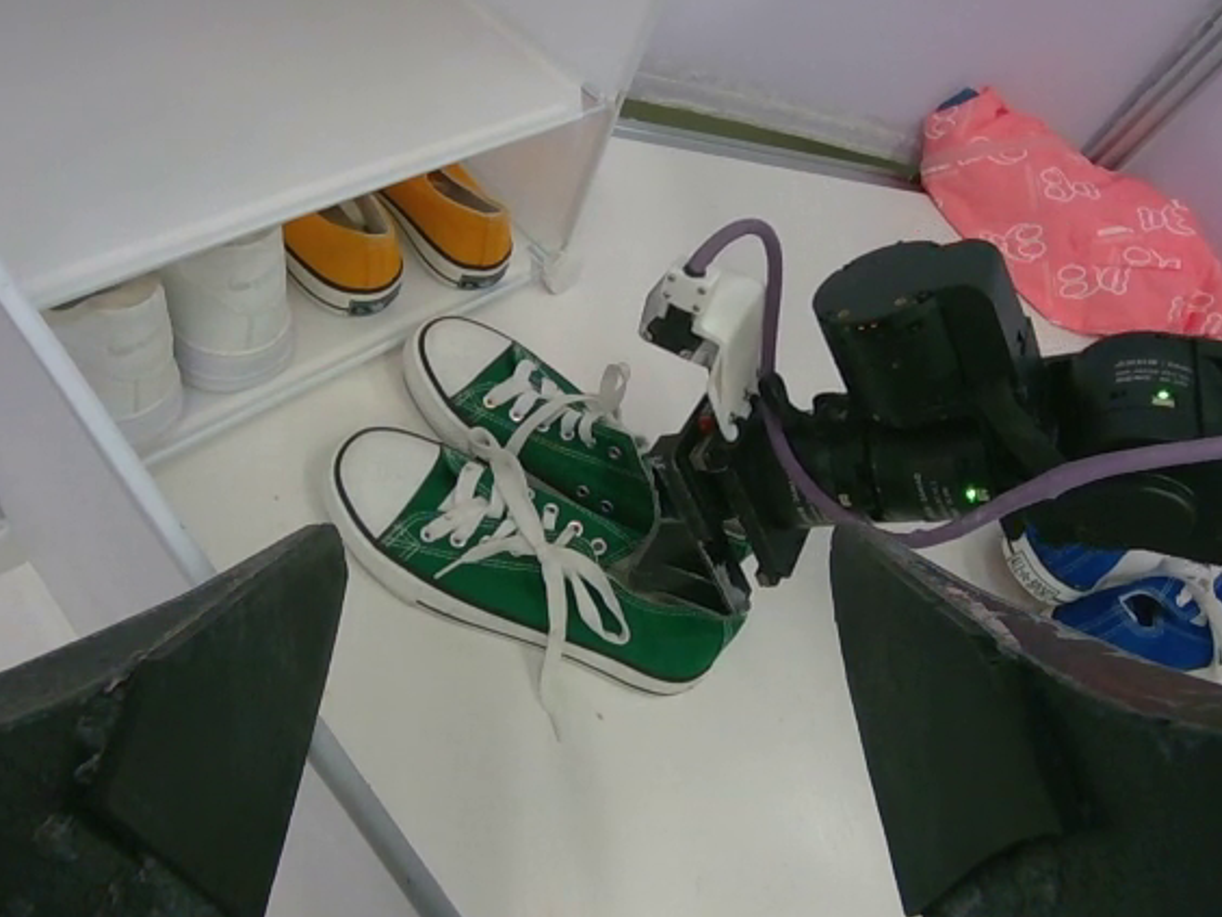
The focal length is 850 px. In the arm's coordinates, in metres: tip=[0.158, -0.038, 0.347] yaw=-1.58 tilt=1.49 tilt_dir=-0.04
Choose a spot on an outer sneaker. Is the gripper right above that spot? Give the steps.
Outer sneaker: pixel (115, 334)
Spot straight below the gripper: (352, 844)
Gap right in the picture ≈ -0.154 m
Gap up in the picture ≈ 0.200 m
Picture right, in the arm's axes = (cos(yaw), sin(yaw)) = (cos(-1.58), sin(-1.58)) = (-0.009, -1.000)
Picture up, in the arm's axes = (-sin(yaw), cos(yaw)) = (1.000, -0.009)
Move = gap right × picture right + gap up × picture up = -0.154 × (-0.009, -1.000) + 0.200 × (1.000, -0.009) = (0.201, 0.152) m
New position = tip + move = (0.158, -0.038) + (0.201, 0.152) = (0.359, 0.114) m
Length of the move = √(0.201² + 0.152²) = 0.252 m
Lined up (within 0.02 m)? 0.252 ≥ 0.02, so no
